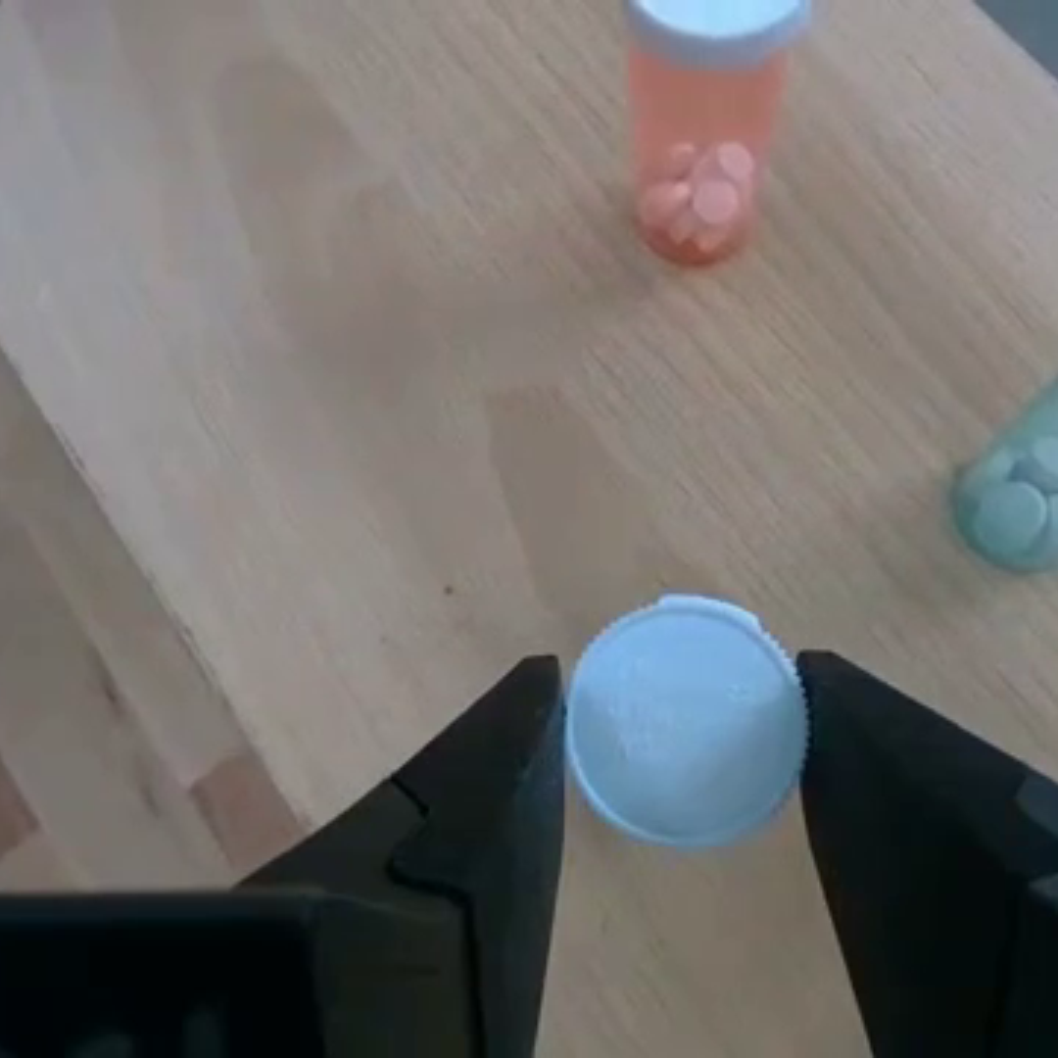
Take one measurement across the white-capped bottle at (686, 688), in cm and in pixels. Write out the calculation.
True span ≈ 2.6 cm
Endpoints: (686, 595), (686, 844)
Apparent span = 844 − 595 = 249 px
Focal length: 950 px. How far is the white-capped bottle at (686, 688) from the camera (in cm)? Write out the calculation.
Depth = focal length × true span / apparent span = 950 × 2.6 / 249 = 9.9 cm
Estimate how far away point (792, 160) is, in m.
0.178
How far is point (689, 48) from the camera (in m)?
0.121
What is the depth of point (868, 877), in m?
0.082
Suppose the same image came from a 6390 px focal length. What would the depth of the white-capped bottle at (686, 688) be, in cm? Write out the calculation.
Depth = focal length × true span / apparent span = 6390 × 2.6 / 249 = 66.7 cm
